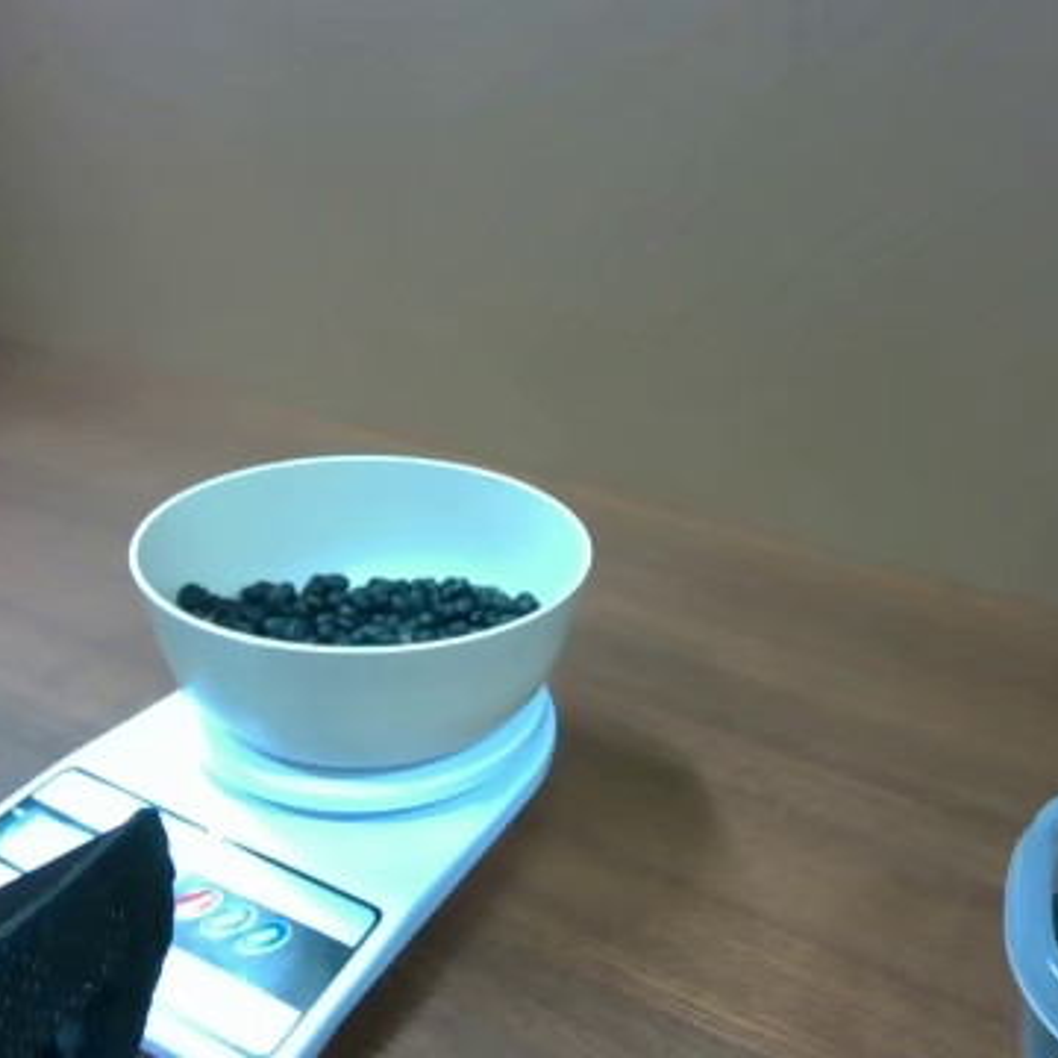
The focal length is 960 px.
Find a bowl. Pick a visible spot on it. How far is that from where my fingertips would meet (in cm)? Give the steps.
Where the fingertips would meet: pixel (635, 876), depth ≈ 9.5 cm
Bowl: pixel (368, 700), depth ≈ 30.1 cm
Forward = object depth − fingertip depth = 30.1 − 9.5 = 20.6 cm
Right of the fingertips ≈ -8.4 cm
Down from the fingertips ≈ 2.0 cm
Distance = √(forward² + right² + down²) = √(20.6² + (-8.4)² + 2.0²) = 22.3 cm
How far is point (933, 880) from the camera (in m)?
0.369
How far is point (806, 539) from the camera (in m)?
0.650
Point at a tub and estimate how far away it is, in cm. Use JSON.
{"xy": [1038, 918], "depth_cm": 26.0}
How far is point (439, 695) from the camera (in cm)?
30.9
